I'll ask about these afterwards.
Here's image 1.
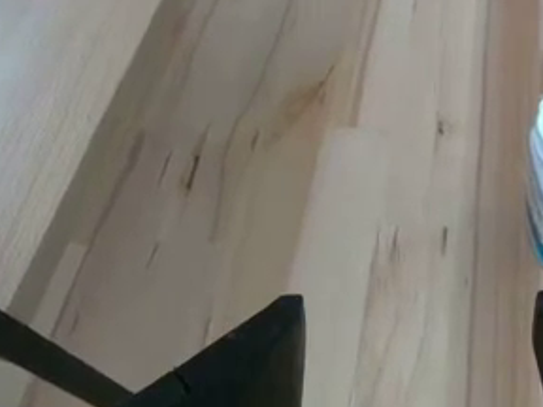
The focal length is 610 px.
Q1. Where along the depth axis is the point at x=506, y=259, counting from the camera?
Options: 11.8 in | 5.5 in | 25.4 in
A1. 11.8 in

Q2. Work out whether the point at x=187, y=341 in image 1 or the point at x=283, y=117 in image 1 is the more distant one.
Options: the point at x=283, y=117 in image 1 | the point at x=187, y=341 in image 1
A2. the point at x=283, y=117 in image 1

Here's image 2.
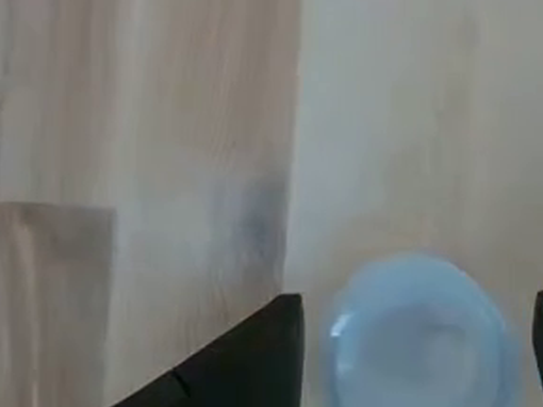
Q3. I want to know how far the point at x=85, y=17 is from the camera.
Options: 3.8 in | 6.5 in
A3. 6.5 in

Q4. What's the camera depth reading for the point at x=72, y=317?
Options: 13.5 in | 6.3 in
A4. 6.3 in

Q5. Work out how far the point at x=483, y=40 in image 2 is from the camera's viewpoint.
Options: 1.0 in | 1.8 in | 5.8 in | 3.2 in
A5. 5.8 in

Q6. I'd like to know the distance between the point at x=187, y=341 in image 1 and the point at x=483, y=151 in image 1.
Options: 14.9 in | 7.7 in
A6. 7.7 in

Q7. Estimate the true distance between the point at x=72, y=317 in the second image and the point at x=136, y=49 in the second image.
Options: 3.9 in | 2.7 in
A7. 2.7 in

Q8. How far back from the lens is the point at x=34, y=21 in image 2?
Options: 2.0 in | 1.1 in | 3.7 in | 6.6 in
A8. 6.6 in

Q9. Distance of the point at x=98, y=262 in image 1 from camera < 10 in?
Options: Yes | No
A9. No

